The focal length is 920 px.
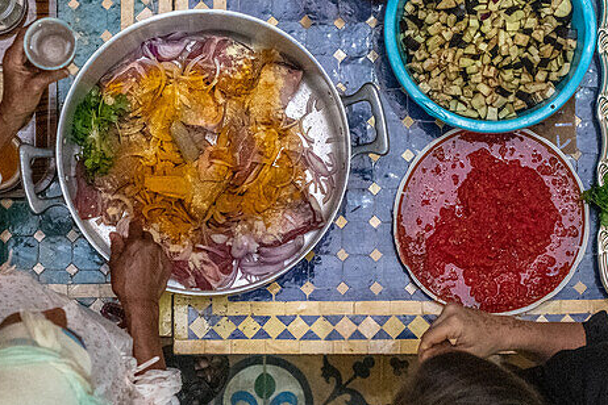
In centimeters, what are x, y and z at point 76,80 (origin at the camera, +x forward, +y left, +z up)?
(220, 56, 30)

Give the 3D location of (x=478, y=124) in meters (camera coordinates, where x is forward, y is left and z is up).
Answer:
(2.38, -0.43, 0.20)

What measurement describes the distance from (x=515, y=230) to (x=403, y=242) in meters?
0.29

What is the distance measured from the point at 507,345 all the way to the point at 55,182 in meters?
1.25

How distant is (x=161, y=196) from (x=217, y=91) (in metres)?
0.31

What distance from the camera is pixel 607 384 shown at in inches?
96.3

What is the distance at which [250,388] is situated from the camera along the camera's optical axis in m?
3.32

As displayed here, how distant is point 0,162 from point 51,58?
1.29 ft

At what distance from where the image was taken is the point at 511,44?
241 cm

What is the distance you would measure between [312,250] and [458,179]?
0.43 meters

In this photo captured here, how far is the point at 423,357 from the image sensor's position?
238 cm

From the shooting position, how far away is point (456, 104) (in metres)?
2.44

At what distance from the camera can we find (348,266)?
2553mm

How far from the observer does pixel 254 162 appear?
2.33 meters

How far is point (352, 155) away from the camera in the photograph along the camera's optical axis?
2.44m

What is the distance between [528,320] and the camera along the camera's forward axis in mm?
2616

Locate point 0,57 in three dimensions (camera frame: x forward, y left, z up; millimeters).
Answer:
(2404, 827, 395)

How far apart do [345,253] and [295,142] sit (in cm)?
36
